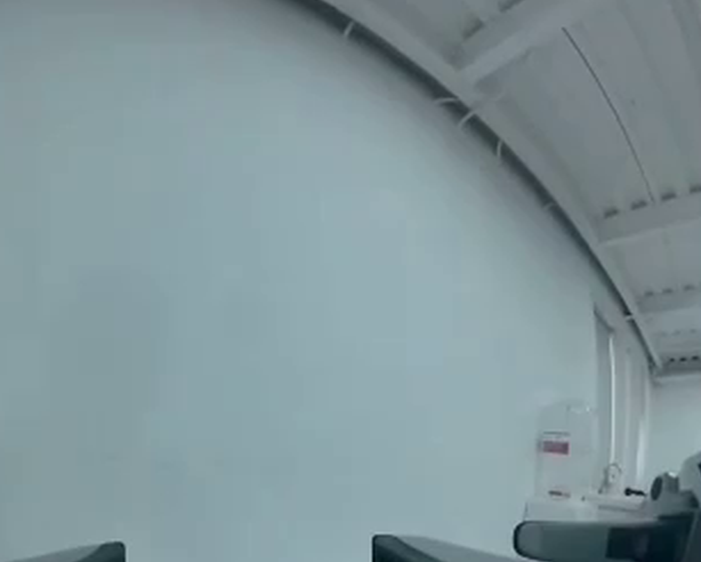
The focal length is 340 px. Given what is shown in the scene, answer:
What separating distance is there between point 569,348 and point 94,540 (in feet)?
8.407

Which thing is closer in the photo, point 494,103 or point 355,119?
point 355,119

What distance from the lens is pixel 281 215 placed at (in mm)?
939

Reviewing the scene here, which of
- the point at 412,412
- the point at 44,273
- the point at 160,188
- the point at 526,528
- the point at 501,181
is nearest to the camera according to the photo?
the point at 526,528

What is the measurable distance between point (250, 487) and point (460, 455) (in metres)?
0.827

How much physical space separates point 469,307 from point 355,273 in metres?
0.598

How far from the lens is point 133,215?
2.203ft

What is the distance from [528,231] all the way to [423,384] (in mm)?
1399

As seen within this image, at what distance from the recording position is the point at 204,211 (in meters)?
0.790

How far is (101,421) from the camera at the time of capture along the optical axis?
49.1cm

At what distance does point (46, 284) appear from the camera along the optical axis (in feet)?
1.662

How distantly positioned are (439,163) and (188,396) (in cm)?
142.9

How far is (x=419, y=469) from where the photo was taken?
1.005 metres

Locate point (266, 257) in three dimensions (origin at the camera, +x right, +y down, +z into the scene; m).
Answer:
(-0.207, -0.065, 0.864)

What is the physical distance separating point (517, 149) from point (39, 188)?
86.11 inches

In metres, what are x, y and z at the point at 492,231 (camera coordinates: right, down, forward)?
(0.679, -0.248, 1.740)

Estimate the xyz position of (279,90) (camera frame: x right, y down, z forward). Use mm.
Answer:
(-199, -632, 1111)

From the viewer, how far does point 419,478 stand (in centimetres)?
99.4

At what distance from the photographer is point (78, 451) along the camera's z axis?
44.3 cm

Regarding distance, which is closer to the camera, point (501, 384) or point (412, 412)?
point (412, 412)

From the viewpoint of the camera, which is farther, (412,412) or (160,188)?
(412,412)

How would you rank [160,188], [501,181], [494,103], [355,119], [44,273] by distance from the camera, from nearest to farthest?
[44,273] < [160,188] < [355,119] < [494,103] < [501,181]

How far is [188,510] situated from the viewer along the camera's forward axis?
538mm
